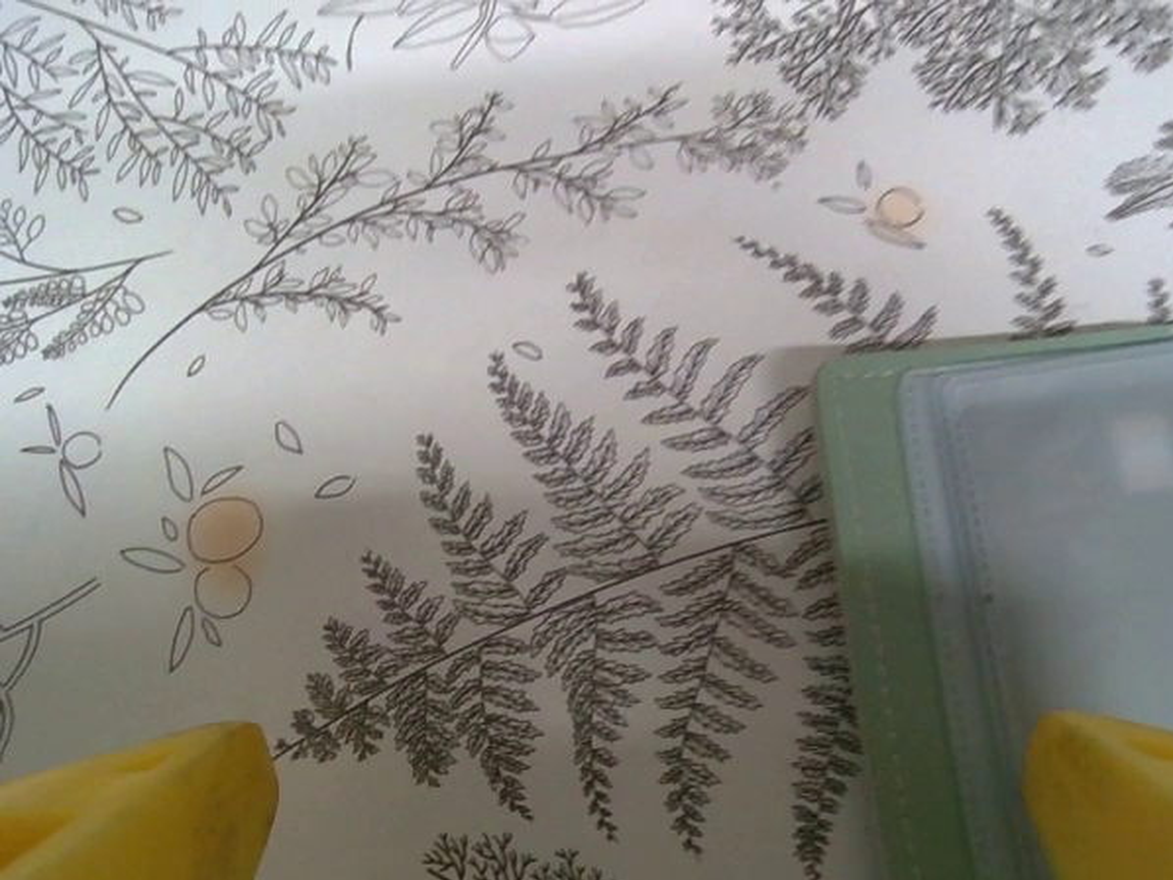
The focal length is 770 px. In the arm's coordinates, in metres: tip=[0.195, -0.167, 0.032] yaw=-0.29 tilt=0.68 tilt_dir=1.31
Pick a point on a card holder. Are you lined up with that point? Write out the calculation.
Card holder: at (1061, 531)
Where the gripper would land if lowered straight down: (652, 734)
Offset right in the picture ≈ 0.060 m
Offset up in the picture ≈ 0.028 m
Picture right, in the arm's axes = (cos(yaw), sin(yaw)) = (cos(-0.29), sin(-0.29)) = (0.958, -0.286)
Picture up, in the arm's axes = (-sin(yaw), cos(yaw)) = (0.286, 0.958)
Move = offset right × picture right + offset up × picture up = 0.060 × (0.958, -0.286) + 0.028 × (0.286, 0.958) = (0.065, 0.010) m
New position = tip + move = (0.195, -0.167) + (0.065, 0.010) = (0.260, -0.157) m
Distance to move = √(0.065² + 0.010²) = 0.066 m
Lined up (within 0.02 m)? 0.066 ≥ 0.02, so no
